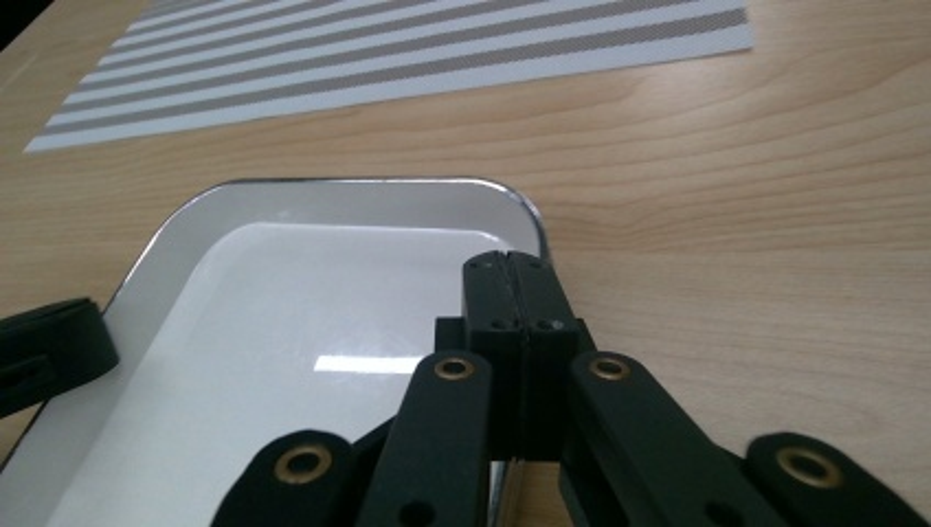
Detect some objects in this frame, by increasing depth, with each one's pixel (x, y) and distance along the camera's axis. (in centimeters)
- white metal tray: [260, 312], 18.3 cm
- striped placemat: [183, 64], 33.3 cm

